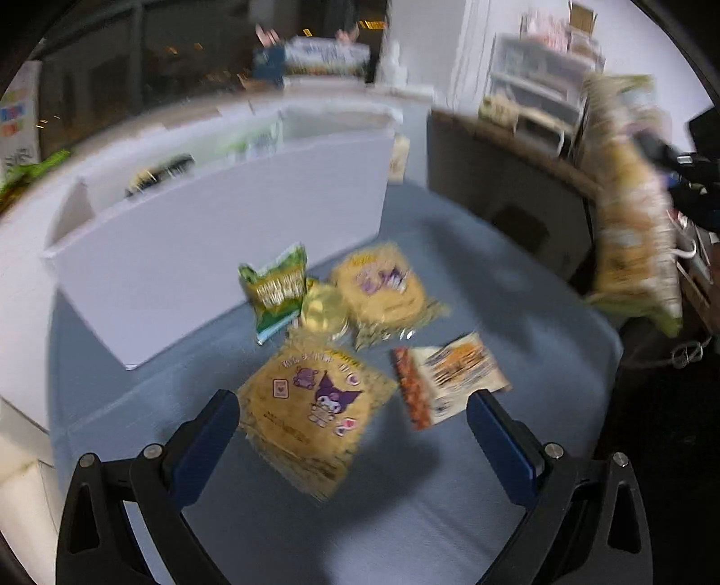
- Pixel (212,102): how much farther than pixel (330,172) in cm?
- About 18 cm
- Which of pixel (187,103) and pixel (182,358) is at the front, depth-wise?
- Pixel (182,358)
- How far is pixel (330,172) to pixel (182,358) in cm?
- About 18 cm
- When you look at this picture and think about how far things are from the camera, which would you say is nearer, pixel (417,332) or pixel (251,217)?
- Pixel (251,217)
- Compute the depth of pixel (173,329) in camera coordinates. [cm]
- About 18 cm
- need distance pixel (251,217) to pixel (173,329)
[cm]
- About 11 cm
